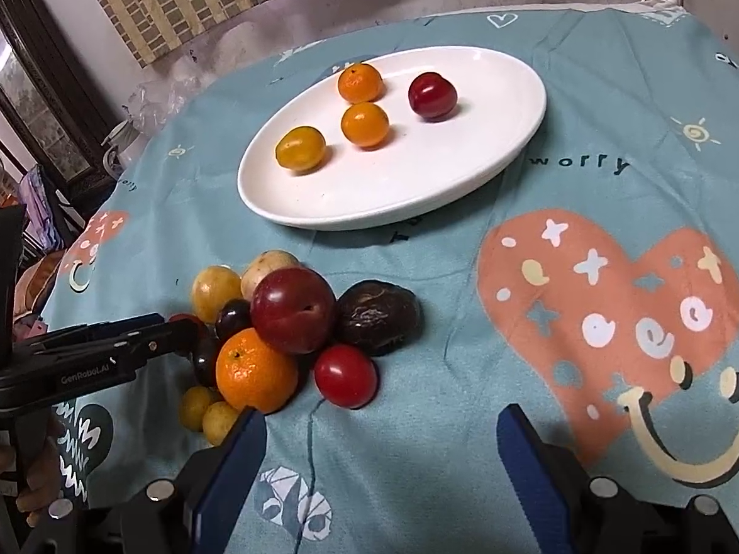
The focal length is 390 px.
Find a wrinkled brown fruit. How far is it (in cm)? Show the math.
Location: (378, 317)
Endpoints: (370, 354), (386, 281)
Size in the image = sqrt((386 - 370)^2 + (354 - 281)^2) = 75 px
Actual size ≈ 3.8 cm
Depth = focal length * actual size / size in the image = 390 * 3.8 / 75 = 19.8 cm
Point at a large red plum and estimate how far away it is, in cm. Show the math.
Location: (294, 310)
Endpoints: (259, 283), (330, 336)
Size in the image = sqrt((330 - 259)^2 + (336 - 283)^2) = 89 px
Actual size ≈ 4.1 cm
Depth = focal length * actual size / size in the image = 390 * 4.1 / 89 = 18.0 cm
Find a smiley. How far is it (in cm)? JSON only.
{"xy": [699, 472], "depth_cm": 11.2}
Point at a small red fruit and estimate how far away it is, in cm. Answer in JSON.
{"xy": [344, 375], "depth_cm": 17.7}
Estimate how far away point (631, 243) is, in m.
0.178
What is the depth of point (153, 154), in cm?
50.6
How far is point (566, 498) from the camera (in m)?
0.070
